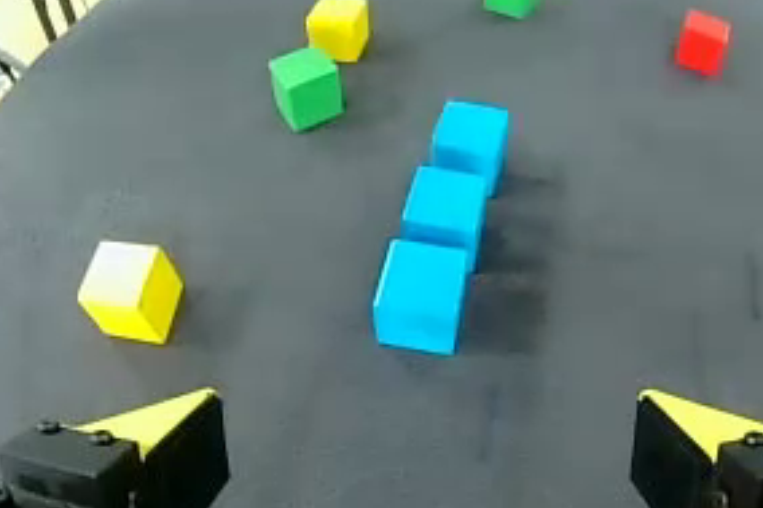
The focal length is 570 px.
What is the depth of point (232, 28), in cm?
36.8
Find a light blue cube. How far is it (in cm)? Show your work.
Pixel: (423, 280)
Opposite edges: (411, 346), (428, 246)
Size in pixels = √((428 - 411)² + (346 - 246)²) = 101 px
Real size ≈ 3.8 cm
Depth = focal length × real size / size in pixels = 570 × 3.8 / 101 = 21.4 cm
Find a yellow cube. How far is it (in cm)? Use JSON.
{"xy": [130, 288], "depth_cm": 19.1}
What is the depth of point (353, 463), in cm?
18.3
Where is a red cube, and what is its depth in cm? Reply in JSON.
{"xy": [705, 38], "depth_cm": 33.0}
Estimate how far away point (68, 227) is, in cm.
24.7
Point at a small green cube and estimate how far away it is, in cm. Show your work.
Pixel: (304, 73)
Opposite edges: (275, 96), (340, 80)
Size in pixels = √((340 - 275)² + (96 - 80)²) = 67 px
Real size ≈ 3.5 cm
Depth = focal length × real size / size in pixels = 570 × 3.5 / 67 = 29.8 cm
